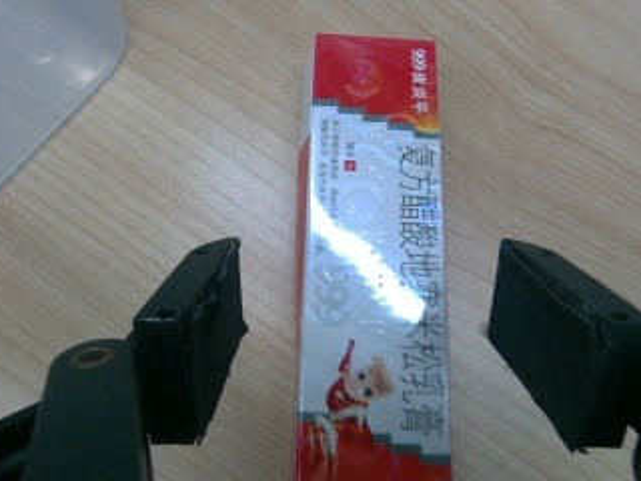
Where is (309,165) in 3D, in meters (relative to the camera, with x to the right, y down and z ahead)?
(-0.003, -0.022, 0.127)

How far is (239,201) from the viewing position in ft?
0.49

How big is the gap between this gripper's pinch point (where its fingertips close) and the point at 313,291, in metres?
0.02

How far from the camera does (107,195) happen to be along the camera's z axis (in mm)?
148

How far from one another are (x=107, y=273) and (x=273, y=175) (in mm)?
63

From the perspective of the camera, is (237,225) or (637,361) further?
(237,225)

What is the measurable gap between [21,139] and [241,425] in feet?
0.40

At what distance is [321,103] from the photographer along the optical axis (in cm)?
13.1

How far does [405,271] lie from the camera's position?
119 mm

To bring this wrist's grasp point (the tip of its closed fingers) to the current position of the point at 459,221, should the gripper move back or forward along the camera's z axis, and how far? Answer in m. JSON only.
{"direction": "forward", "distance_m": 0.038}

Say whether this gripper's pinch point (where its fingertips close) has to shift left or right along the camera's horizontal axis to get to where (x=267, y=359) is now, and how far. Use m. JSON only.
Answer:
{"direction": "left", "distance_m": 0.028}

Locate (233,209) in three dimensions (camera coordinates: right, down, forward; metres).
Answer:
(-0.029, -0.011, 0.148)

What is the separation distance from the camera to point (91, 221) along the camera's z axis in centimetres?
14.6

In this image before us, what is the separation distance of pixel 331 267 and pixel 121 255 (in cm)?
7.3

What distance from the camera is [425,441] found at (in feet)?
0.36

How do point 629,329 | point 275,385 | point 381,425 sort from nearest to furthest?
point 629,329, point 381,425, point 275,385

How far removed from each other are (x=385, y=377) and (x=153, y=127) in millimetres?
115

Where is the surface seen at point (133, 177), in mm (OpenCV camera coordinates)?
(-64, -22, 150)

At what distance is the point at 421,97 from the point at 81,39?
0.13m

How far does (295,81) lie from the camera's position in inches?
6.32

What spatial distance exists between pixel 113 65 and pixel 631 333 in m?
0.17

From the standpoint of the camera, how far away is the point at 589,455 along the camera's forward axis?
0.424 ft

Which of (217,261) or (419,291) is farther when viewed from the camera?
(419,291)

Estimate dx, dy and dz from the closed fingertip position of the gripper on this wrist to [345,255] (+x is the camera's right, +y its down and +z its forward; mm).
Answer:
(-4, -2, 8)

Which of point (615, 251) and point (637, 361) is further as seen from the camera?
point (615, 251)

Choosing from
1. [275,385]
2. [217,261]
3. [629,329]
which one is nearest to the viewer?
[629,329]

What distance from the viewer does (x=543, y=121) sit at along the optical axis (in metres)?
0.16
